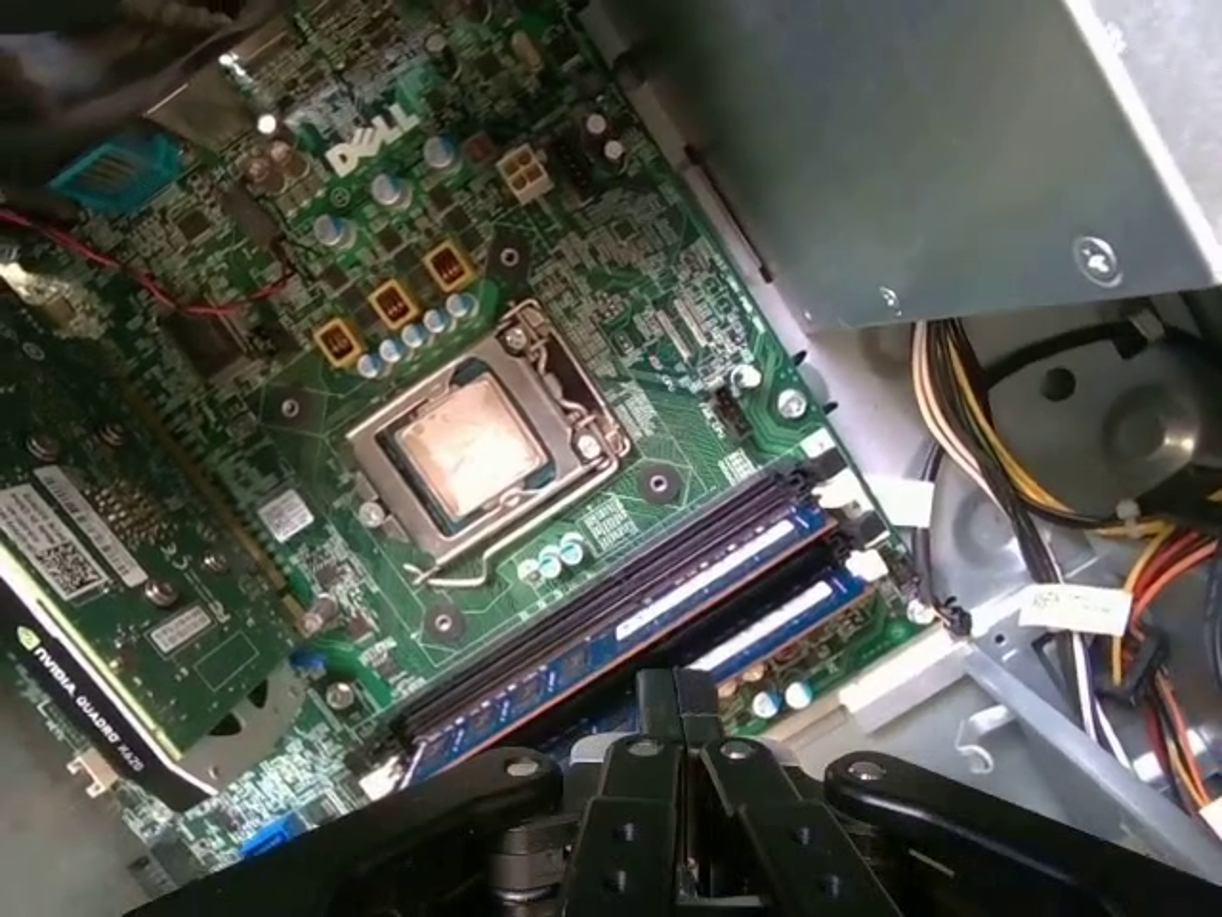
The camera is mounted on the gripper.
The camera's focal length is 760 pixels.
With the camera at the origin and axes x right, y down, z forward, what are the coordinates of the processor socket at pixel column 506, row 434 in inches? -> (-1.1, -0.3, 8.2)
